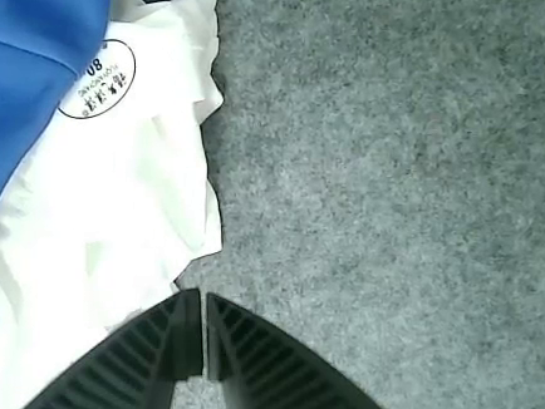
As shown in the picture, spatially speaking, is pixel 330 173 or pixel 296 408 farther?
pixel 330 173

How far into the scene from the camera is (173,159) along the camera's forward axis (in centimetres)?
19.7

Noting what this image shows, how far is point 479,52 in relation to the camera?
0.21m

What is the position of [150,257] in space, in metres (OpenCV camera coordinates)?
(-0.044, 0.019, 0.201)

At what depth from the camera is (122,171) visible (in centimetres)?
19.2

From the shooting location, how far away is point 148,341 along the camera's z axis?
4.44 inches

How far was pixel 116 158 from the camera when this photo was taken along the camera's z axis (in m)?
0.19

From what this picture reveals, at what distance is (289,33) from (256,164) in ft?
0.16

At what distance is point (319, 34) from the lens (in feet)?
0.68

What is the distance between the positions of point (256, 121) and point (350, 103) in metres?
0.04

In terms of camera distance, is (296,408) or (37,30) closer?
(296,408)

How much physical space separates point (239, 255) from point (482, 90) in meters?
0.11

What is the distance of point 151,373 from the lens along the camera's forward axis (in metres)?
0.10

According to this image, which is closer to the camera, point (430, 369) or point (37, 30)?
point (37, 30)

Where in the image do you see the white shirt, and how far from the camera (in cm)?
(112, 196), 19.3 cm

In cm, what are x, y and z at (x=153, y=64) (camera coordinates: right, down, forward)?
(-3.9, -4.6, 18.6)

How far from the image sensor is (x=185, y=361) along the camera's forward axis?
12.2cm
